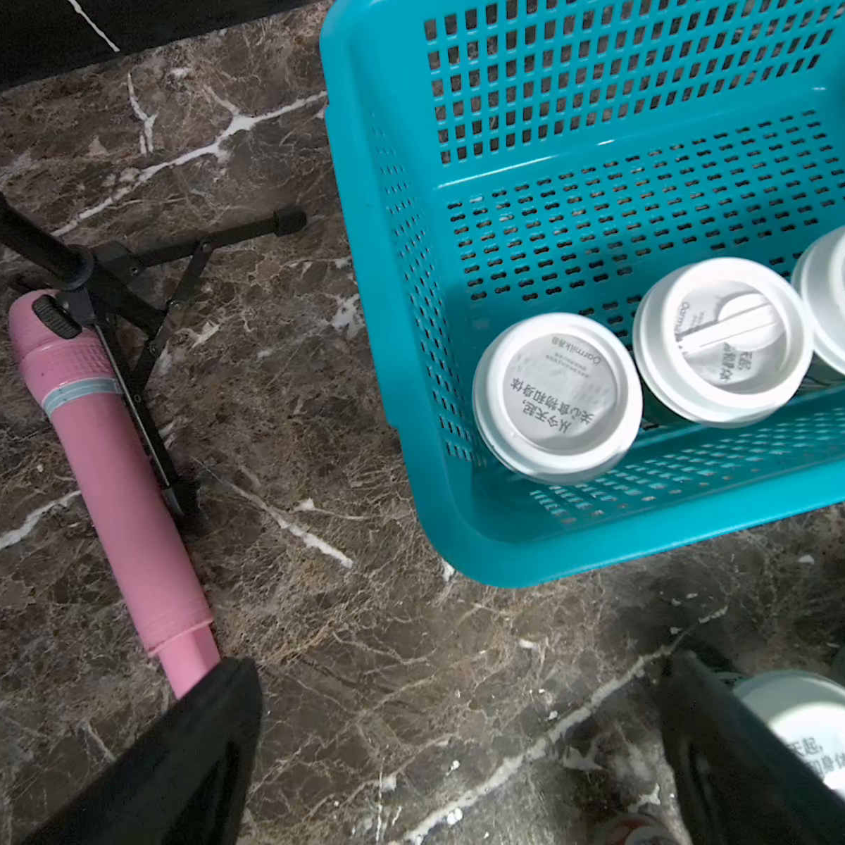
Question: Placing a thin print of this photo face down on a lightbox and looking down through the paper, which side would the yogurt cup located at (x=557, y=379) appear on: left or right?
Answer: left

Question: Suppose the gripper grabbed at its current spot and missed the yogurt cup; from the camera's view, was the yogurt cup to the left or right of the miss?
Answer: right

